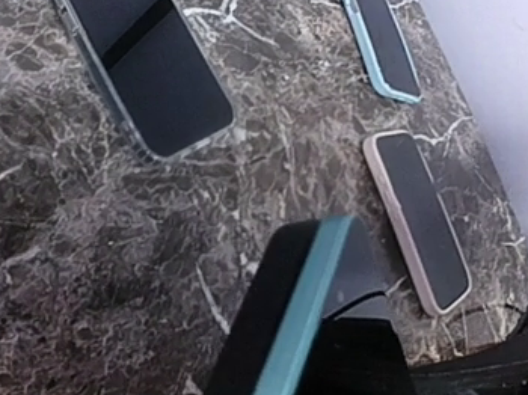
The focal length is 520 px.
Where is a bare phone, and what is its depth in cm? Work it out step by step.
Pixel: (436, 264)
Edges: (386, 133), (453, 310)
Size in the image = sqrt((453 - 386)^2 + (310 - 133)^2) = 189 px
True size: about 15.1 cm
Depth = focal length * true size / size in the image = 520 * 15.1 / 189 = 41.5 cm
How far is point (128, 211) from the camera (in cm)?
22.5
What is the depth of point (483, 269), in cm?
48.5
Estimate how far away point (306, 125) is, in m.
0.36
